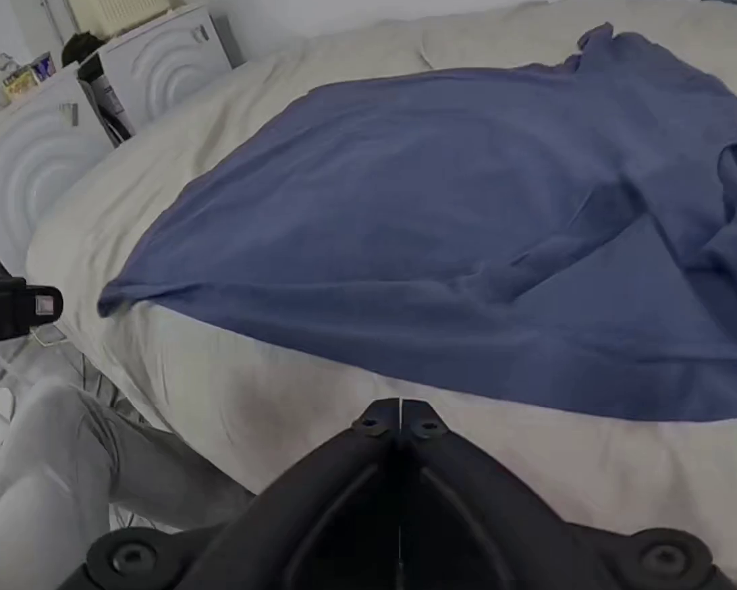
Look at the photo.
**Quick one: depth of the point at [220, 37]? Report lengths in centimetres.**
About 137.7 cm from the camera.

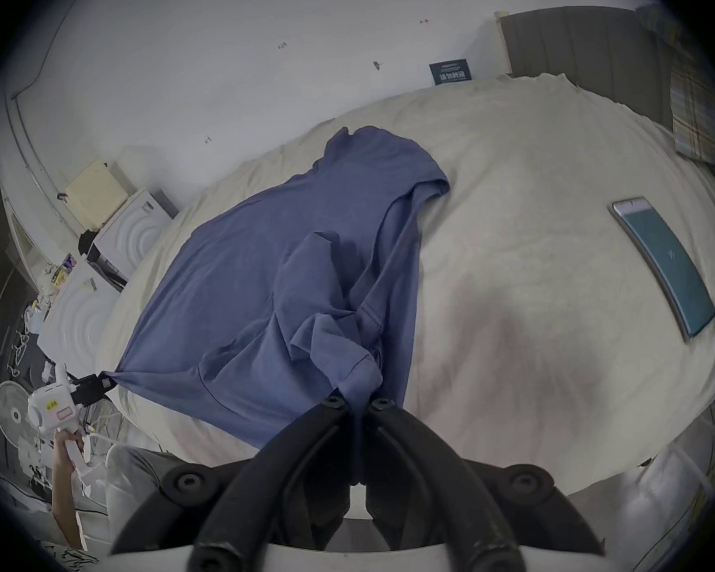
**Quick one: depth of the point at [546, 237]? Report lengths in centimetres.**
About 16.1 cm from the camera.

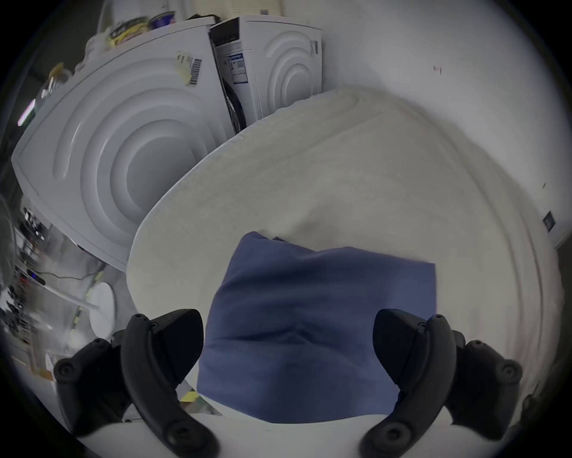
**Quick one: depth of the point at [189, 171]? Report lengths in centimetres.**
About 29.5 cm from the camera.

